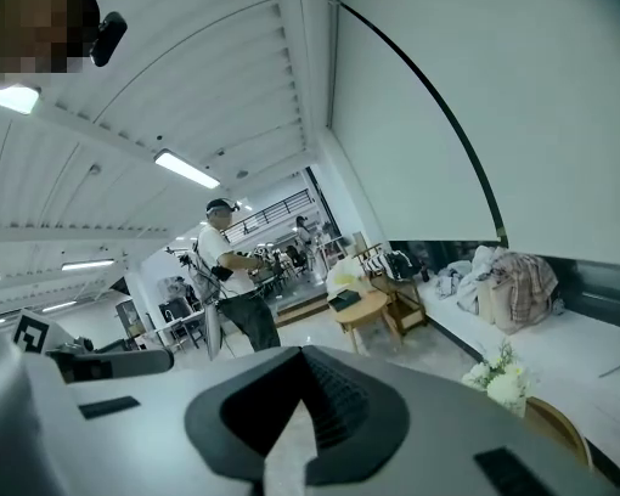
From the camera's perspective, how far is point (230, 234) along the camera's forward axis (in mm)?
4474

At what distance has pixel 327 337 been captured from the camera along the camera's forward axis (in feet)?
7.204

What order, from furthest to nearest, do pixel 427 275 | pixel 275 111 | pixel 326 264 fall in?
1. pixel 326 264
2. pixel 275 111
3. pixel 427 275

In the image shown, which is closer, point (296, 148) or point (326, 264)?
point (296, 148)

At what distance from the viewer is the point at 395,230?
203.2cm

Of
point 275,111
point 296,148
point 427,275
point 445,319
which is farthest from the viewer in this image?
point 296,148

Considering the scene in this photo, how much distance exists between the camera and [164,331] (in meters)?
3.826

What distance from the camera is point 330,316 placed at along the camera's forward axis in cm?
280.7

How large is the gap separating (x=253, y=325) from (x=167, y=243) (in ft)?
14.095

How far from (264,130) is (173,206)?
7.469 feet

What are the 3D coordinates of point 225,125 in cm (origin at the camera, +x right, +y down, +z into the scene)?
(-107.0, -159.4, 200.5)

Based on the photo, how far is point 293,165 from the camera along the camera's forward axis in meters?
3.585

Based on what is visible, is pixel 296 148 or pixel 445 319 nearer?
pixel 445 319

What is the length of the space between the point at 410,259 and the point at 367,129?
1.270 metres

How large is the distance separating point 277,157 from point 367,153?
2.121m

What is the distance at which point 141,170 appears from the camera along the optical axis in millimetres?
1815

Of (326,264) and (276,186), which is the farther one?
(276,186)

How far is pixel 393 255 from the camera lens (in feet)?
5.040

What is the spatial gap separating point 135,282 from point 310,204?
5441 mm

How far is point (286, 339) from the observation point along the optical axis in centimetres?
260.1

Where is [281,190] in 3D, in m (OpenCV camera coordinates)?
(-0.723, -1.486, 4.568)

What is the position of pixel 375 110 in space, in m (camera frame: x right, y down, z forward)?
(0.540, -1.136, 1.282)

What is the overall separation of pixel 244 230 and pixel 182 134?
2.891 metres
